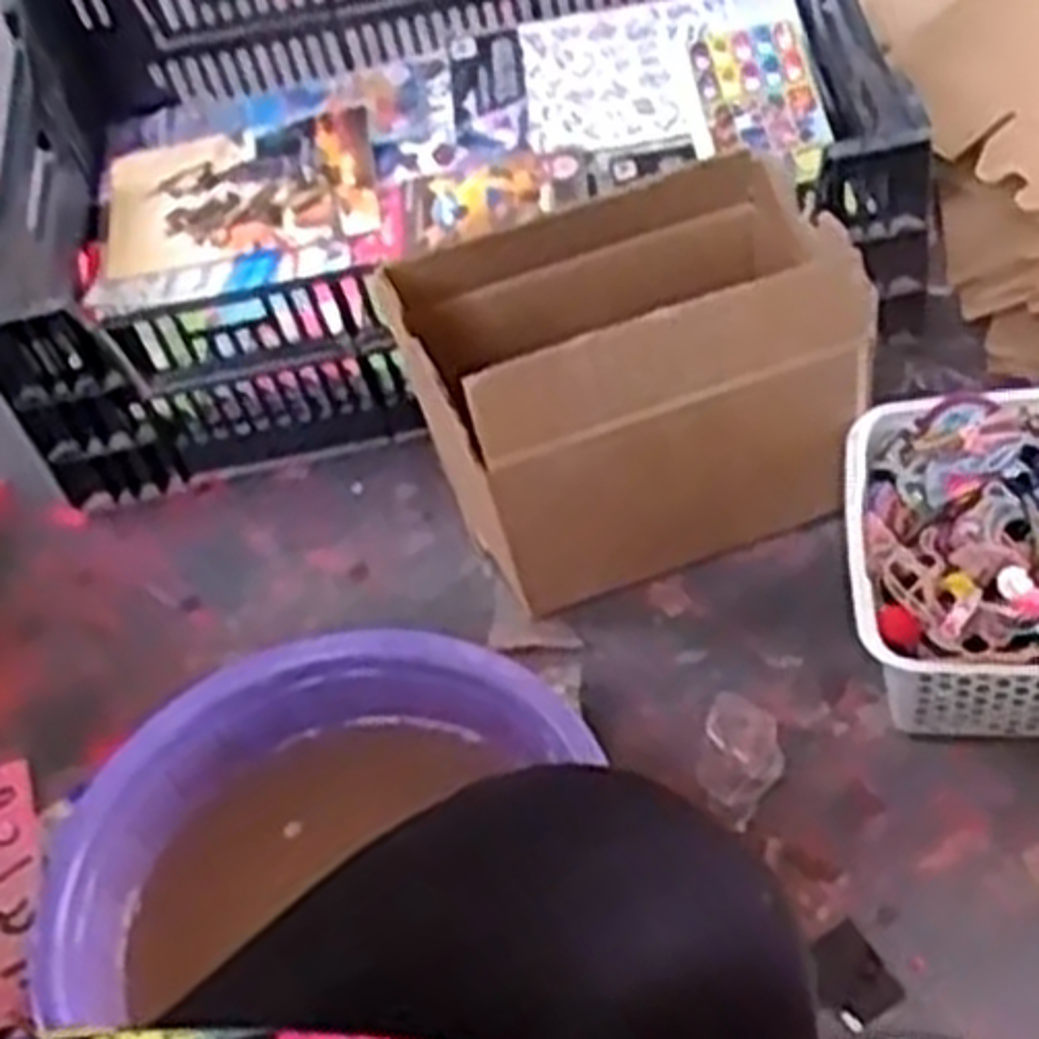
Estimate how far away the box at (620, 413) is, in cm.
91.3
